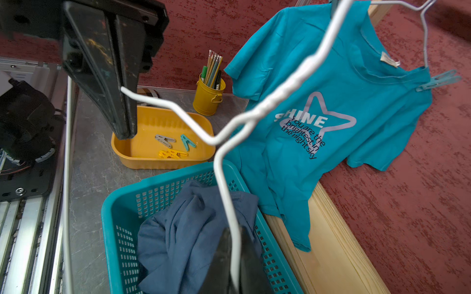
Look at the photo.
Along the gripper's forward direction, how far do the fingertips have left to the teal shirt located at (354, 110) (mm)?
Approx. 323 mm.
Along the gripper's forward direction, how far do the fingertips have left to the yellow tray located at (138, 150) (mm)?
Approx. 323 mm.
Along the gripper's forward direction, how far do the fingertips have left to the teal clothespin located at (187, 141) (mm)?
Approx. 397 mm.
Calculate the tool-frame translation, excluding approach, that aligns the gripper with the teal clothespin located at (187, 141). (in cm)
14.4 cm to the left; 13.4 cm down.
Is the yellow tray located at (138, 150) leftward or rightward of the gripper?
Left.
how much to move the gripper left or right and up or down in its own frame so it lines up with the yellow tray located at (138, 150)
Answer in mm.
255 mm to the left; 124 mm down.
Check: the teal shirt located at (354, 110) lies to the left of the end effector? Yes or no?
No.
